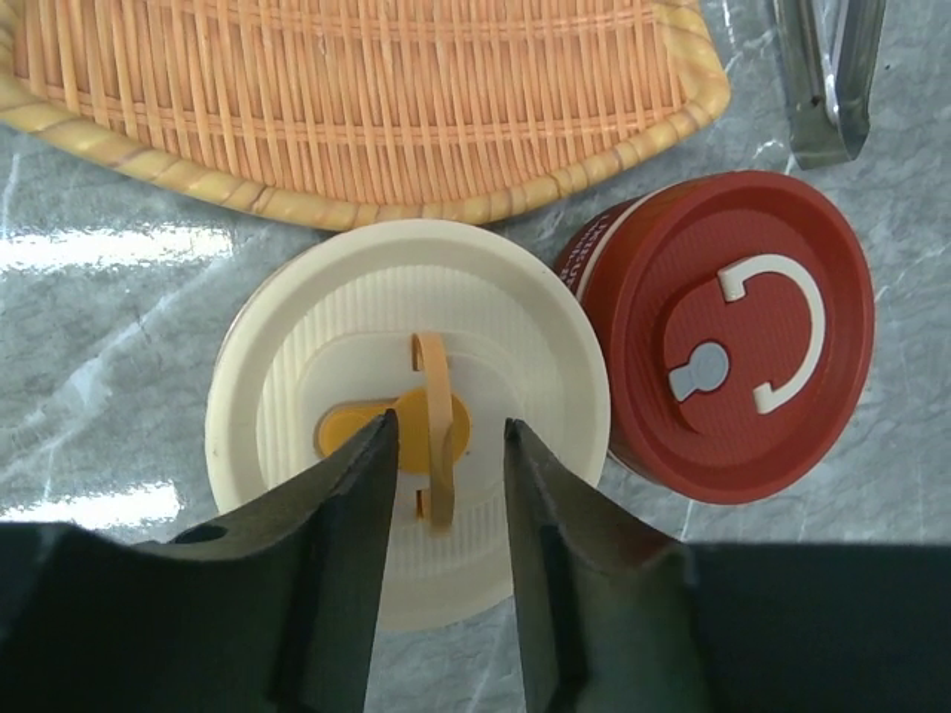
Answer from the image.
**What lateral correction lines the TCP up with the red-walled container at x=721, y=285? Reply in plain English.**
The lateral shift required before the jaws line up with the red-walled container is 88 millimeters right.

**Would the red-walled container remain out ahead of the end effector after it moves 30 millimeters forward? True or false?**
true

